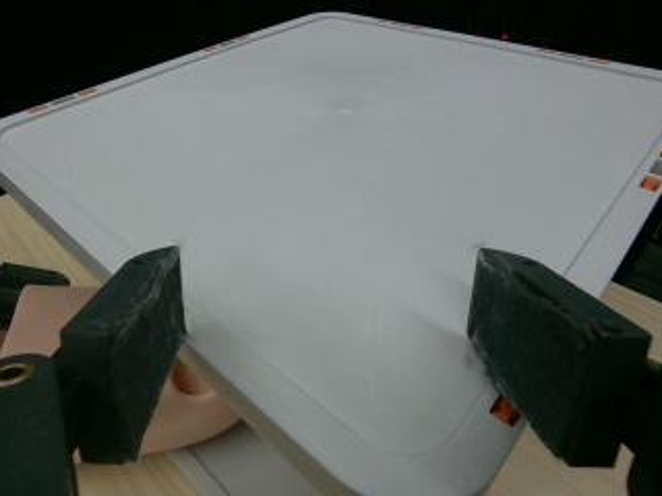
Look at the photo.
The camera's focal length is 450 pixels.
- Is the separation between the top board at <367, 156> and the camera under 40 cm?
- Yes
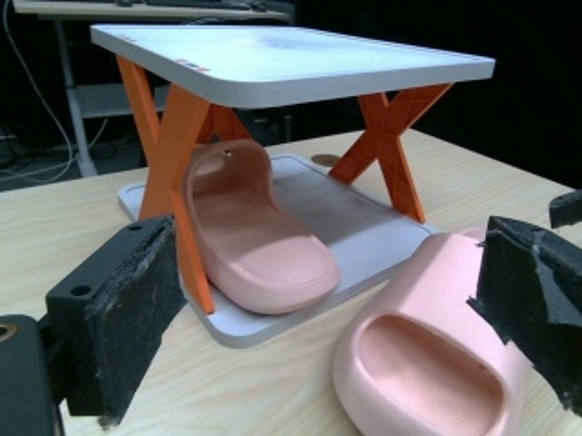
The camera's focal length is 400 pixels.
- Is the separation between pixel <213, 200> and the camera under 74 cm?
- Yes
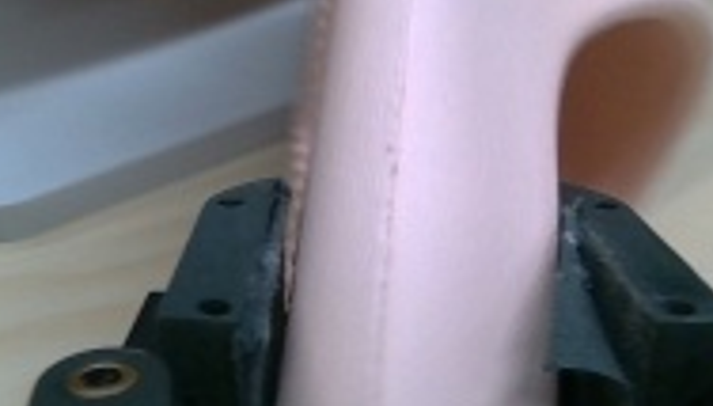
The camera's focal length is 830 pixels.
- Is the separation between the pink slipper at <449, 134> and the camera under 4.5 cm?
- No
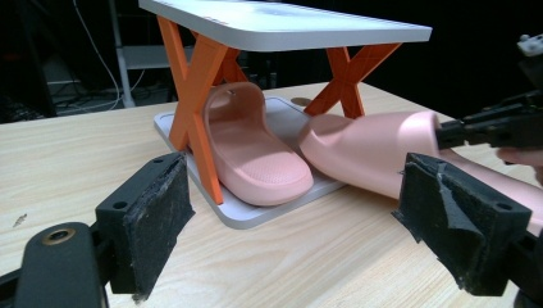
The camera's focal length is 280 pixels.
- Is the separation between pixel <208, 84> and the camera under 40 cm?
- Yes
